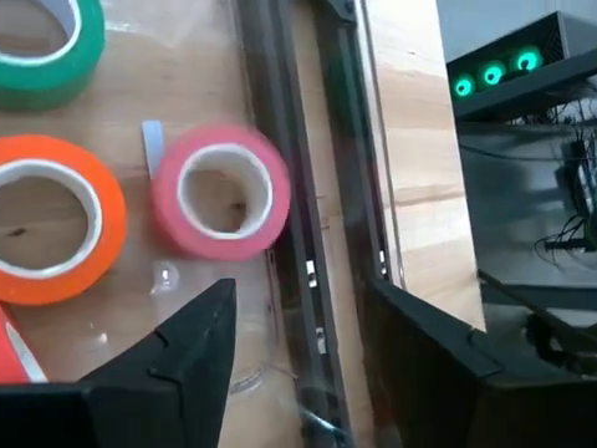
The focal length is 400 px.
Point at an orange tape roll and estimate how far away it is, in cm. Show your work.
Location: (9, 159)
Endpoints: (28, 136), (28, 304)
Apparent span = 304 - 136 = 168 px
Actual span ≈ 6.0 cm
Distance = focal length * actual span / apparent span = 400 * 6.0 / 168 = 14.3 cm
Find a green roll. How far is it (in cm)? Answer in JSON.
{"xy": [18, 82], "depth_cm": 14.7}
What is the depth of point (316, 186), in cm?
24.3
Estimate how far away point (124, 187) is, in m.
0.187
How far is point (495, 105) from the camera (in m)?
1.214
